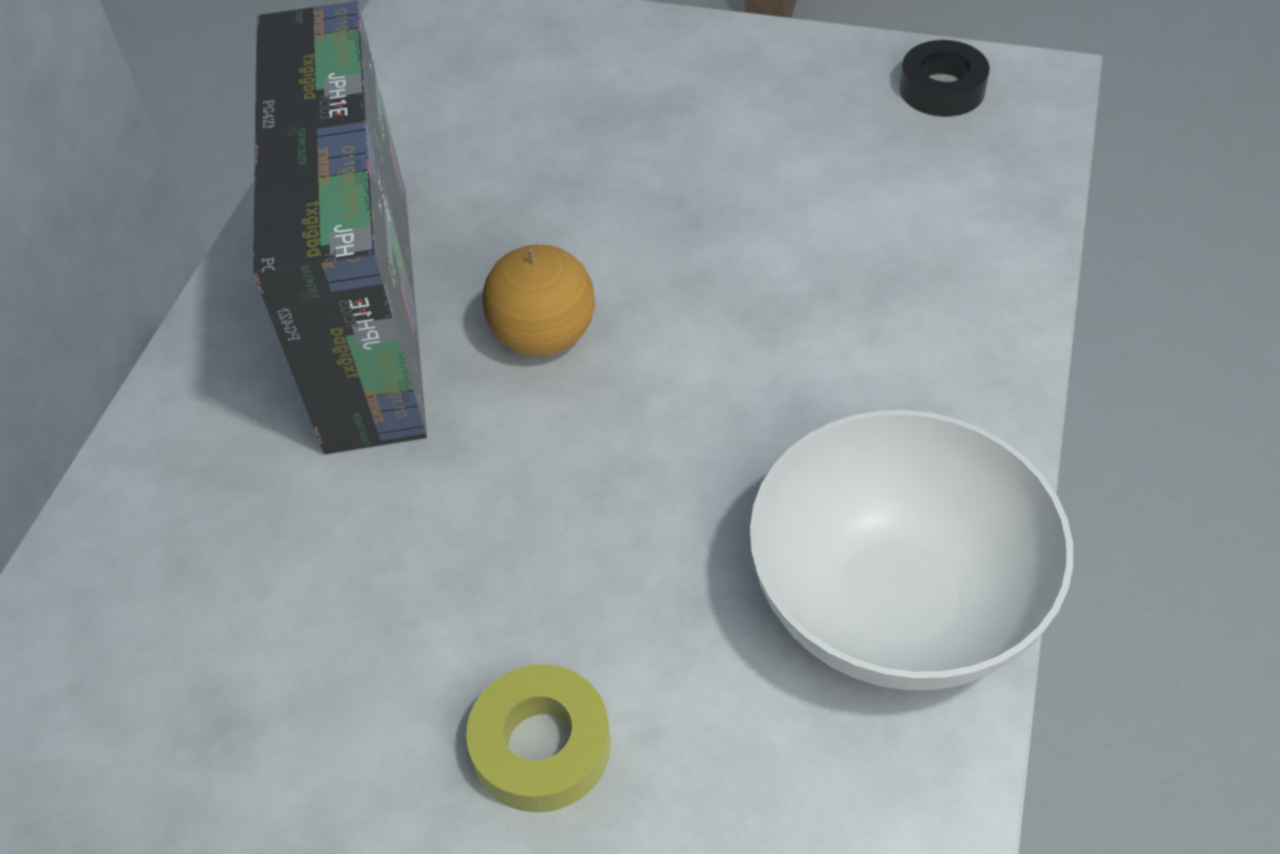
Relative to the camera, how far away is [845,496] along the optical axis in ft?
2.290

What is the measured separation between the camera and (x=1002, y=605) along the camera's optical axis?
2.164 feet

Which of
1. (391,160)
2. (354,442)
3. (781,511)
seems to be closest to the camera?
(781,511)

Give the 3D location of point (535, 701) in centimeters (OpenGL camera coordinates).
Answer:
(-4.9, -12.9, -63.9)

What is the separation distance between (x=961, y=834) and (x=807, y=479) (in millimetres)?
184

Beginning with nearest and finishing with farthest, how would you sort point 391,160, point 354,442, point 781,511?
point 781,511
point 354,442
point 391,160

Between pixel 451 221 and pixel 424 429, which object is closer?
pixel 424 429

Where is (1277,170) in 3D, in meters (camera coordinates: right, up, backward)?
(0.865, 0.348, -1.846)

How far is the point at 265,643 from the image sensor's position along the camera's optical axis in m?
0.682

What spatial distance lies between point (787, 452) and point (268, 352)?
12.81 inches

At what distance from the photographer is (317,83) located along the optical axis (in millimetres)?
723

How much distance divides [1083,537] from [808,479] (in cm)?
91.9

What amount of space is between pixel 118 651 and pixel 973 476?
0.439m

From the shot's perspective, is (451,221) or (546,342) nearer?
(546,342)

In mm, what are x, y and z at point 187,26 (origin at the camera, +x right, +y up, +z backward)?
(-723, 640, -2175)

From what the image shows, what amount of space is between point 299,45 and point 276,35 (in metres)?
0.017

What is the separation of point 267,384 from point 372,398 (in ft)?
0.322

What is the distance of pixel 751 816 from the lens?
614 millimetres

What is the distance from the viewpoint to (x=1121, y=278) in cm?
174.0

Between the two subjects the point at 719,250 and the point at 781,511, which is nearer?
the point at 781,511

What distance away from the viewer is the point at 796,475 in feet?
2.232

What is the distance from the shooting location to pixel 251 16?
7.163ft

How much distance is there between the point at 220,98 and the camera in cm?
205.9
